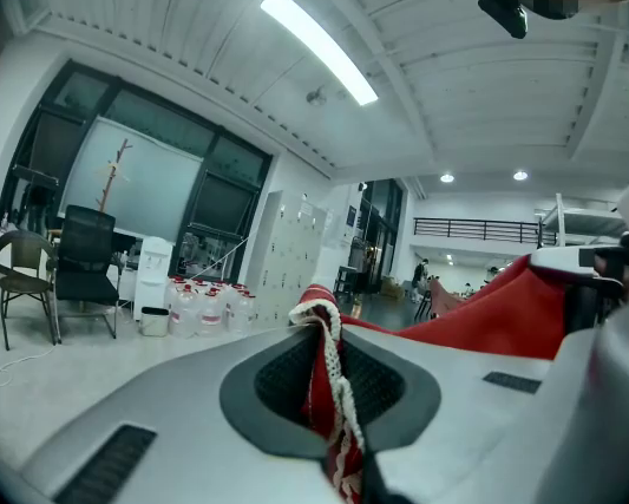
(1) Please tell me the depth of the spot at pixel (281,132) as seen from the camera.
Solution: 237 centimeters
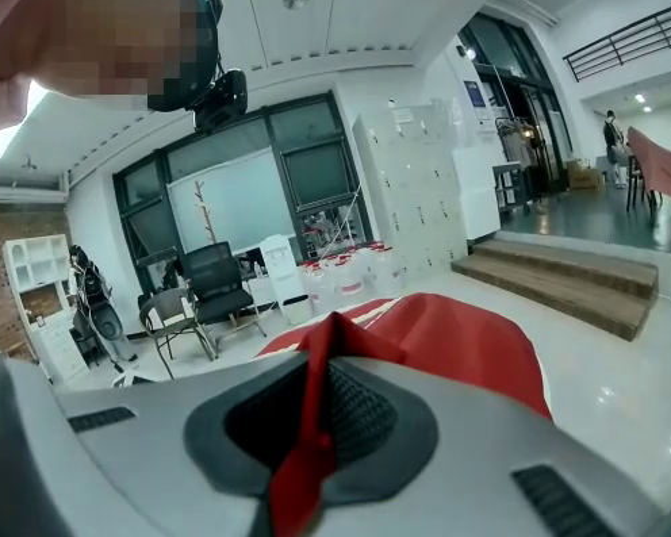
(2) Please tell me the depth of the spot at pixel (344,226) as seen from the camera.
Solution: 271 centimeters
